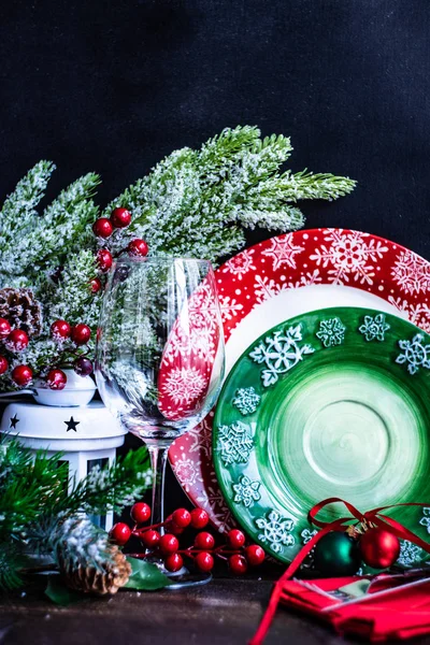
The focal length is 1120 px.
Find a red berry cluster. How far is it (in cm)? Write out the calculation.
Position in the image: (196, 549)
Edge pixels: (114, 525), (263, 559)
Span in the image = √((263 - 114)² + (559 - 525)²) = 153 px
True span ≈ 10.4 cm
Depth = focal length × true span / span in the image = 1120 × 10.4 / 153 = 76.1 cm
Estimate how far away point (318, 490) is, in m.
0.810
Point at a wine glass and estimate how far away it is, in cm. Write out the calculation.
Position in the image: (160, 354)
Edge pixels: (160, 257), (176, 586)
Span in the image = √((176 - 160)² + (586 - 257)²) = 329 px
True span ≈ 21.6 cm
Depth = focal length × true span / span in the image = 1120 × 21.6 / 329 = 73.5 cm
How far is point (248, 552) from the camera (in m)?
0.769
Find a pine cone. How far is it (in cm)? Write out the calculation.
Position in the image: (98, 575)
Edge pixels: (65, 579), (130, 570)
Span in the image = √((130 - 65)² + (579 - 570)²) = 66 px
True span ≈ 4.0 cm
Depth = focal length × true span / span in the image = 1120 × 4.0 / 66 = 67.9 cm
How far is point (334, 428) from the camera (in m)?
0.818
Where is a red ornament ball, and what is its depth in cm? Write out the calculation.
Position in the image: (380, 548)
Edge pixels: (366, 531), (392, 563)
Span in the image = √((392 - 366)² + (563 - 531)²) = 41 px
True span ≈ 2.7 cm
Depth = focal length × true span / span in the image = 1120 × 2.7 / 41 = 73.8 cm
